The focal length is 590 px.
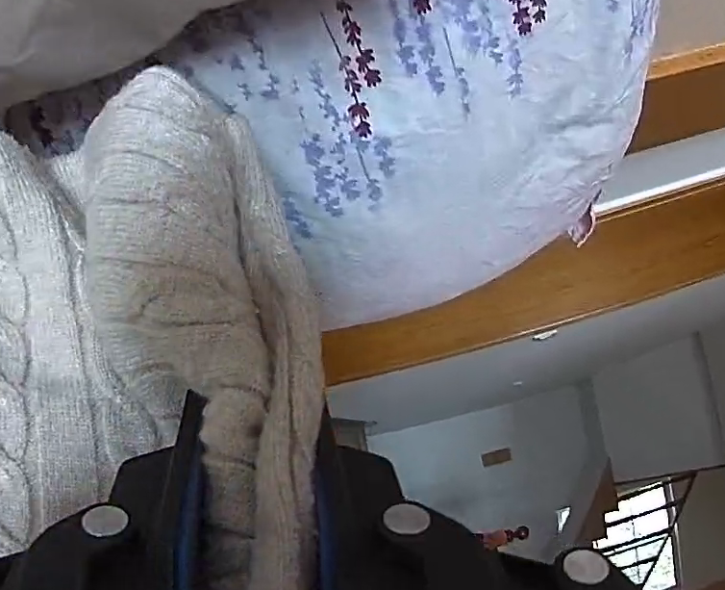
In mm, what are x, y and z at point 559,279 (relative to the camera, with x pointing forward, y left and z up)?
(1801, -625, 43)

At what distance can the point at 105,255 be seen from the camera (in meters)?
0.115

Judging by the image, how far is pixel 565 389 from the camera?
460.7cm

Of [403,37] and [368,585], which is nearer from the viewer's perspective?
[368,585]

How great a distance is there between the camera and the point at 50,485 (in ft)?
0.330

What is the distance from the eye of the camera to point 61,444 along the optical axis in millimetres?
106

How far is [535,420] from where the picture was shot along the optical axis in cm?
464.6

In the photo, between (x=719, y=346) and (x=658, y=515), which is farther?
(x=658, y=515)

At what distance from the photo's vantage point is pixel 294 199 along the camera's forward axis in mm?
322

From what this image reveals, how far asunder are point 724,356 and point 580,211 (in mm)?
4284

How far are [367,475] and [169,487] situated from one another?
0.106 feet

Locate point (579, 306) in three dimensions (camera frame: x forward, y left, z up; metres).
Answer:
(1.773, -0.685, -0.041)

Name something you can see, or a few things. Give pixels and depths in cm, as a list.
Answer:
- wooden headboard [598,262]: 177.3 cm

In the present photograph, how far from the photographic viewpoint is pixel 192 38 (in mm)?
244

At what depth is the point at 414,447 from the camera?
4.749 meters

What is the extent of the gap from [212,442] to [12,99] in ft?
0.524

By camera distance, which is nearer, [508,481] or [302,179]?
[302,179]

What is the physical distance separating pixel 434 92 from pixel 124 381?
0.745 ft
